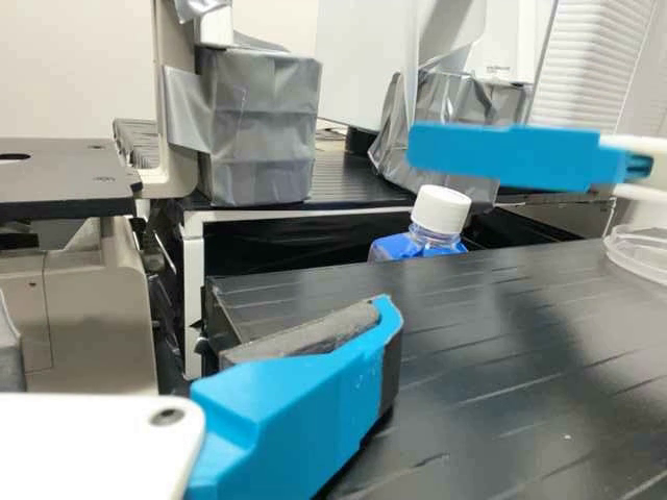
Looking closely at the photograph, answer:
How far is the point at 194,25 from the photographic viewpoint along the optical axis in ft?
0.983

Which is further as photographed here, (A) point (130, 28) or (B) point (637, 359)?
(A) point (130, 28)

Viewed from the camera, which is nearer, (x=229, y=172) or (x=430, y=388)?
(x=430, y=388)

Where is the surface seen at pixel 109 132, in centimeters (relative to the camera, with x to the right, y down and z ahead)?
(-43.7, -23.1, 89.9)

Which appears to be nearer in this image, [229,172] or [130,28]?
[229,172]

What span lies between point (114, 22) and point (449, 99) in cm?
72.5

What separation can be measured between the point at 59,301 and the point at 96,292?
0.023 meters

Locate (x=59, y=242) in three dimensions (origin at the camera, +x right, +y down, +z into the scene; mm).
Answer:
(-210, -6, 354)

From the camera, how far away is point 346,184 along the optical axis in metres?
0.474

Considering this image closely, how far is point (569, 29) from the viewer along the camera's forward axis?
16.72 inches

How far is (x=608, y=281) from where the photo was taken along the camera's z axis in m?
0.298

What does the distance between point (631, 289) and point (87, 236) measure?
38.3 centimetres

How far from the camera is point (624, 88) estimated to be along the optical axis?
0.485 m

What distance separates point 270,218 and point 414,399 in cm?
23.9

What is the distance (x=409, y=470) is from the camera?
137 mm

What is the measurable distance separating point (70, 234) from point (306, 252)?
1.209 feet

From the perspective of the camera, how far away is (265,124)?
340 mm

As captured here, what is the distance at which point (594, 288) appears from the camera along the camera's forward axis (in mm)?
286

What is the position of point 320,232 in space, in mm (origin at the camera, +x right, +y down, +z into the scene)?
(-20, -27, 686)

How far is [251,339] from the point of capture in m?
0.192

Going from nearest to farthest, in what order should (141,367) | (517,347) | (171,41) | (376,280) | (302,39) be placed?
(517,347) < (376,280) < (171,41) < (141,367) < (302,39)

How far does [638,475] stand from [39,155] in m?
0.395

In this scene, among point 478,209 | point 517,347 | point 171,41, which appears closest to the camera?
point 517,347
